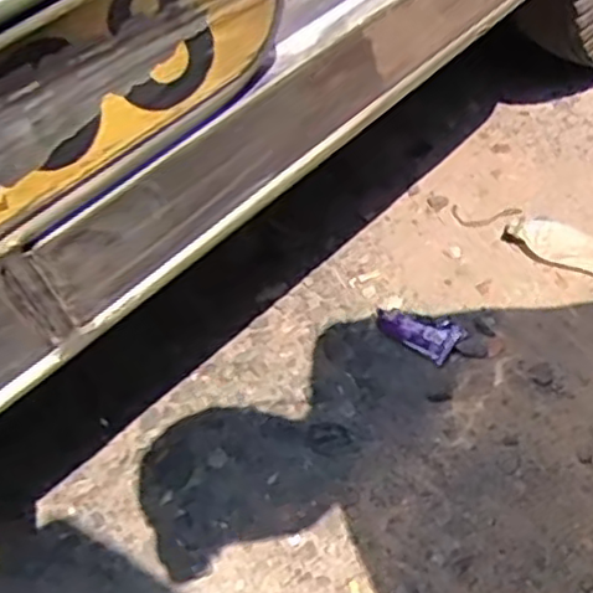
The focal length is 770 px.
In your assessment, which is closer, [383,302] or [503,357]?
[503,357]

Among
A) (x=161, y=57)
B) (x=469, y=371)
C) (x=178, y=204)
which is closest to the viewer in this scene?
(x=161, y=57)

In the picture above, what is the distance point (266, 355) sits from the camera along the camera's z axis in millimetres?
1110

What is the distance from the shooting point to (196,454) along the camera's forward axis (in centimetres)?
101.6

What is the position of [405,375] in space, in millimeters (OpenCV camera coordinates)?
(151, 110, 1050)

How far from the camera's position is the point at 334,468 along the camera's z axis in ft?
3.201

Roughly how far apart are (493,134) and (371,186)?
26.2 centimetres

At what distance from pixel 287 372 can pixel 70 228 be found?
21.15 inches

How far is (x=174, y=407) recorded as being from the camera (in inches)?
42.05

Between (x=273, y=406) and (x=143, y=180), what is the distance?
19.88 inches

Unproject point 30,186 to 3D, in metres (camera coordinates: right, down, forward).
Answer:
(-0.172, -0.071, 0.546)

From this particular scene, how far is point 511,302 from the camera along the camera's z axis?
1114 mm

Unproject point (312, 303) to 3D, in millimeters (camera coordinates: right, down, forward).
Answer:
(26, 11, 1163)

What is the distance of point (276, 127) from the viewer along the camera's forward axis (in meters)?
0.696

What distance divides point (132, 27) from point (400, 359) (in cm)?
64.1

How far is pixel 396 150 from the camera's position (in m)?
1.311

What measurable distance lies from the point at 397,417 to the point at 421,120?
1.835ft

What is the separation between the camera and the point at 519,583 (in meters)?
0.835

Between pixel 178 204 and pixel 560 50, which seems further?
pixel 560 50

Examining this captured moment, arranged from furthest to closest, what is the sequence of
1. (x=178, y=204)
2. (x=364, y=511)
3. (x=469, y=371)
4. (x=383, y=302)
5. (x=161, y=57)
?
(x=383, y=302)
(x=469, y=371)
(x=364, y=511)
(x=178, y=204)
(x=161, y=57)

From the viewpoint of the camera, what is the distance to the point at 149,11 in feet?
1.782

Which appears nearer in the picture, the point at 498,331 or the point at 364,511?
the point at 364,511

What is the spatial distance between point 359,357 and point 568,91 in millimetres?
734
